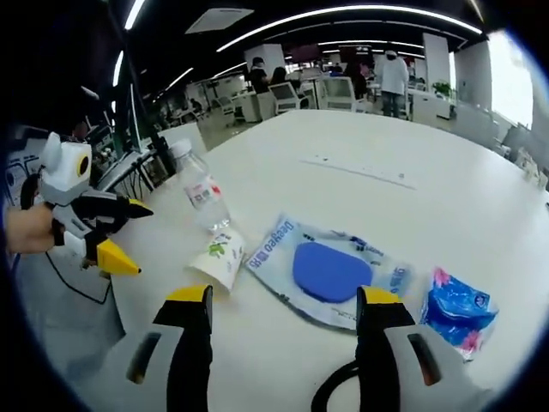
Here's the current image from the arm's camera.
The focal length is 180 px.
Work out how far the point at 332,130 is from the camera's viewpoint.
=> approx. 0.62 m
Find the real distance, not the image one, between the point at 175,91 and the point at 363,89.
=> approx. 5.11 m
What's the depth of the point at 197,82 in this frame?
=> approx. 4.02 m
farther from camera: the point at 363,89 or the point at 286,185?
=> the point at 363,89
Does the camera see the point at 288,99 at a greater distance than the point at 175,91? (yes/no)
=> no
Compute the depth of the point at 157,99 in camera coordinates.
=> approx. 3.71 m
